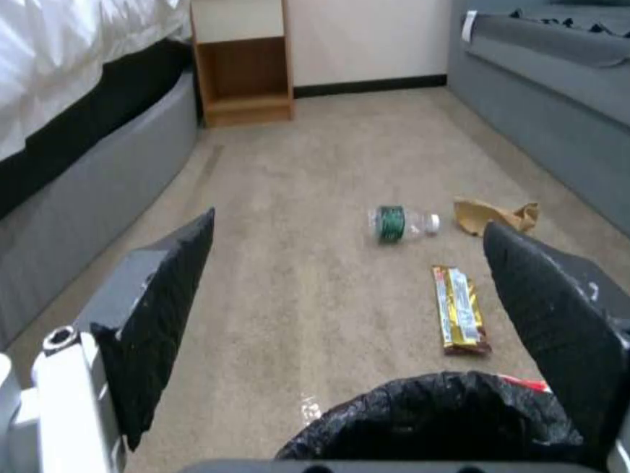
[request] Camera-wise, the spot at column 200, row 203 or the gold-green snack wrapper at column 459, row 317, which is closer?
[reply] The gold-green snack wrapper at column 459, row 317.
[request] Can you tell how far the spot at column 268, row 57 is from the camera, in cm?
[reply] 177.6cm.
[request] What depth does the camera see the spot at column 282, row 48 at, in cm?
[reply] 176.7cm.
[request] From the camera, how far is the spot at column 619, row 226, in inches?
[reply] 31.4in.
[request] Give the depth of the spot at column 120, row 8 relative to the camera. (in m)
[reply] 0.915m.
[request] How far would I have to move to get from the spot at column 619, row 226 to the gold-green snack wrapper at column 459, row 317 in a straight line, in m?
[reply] 0.490m.
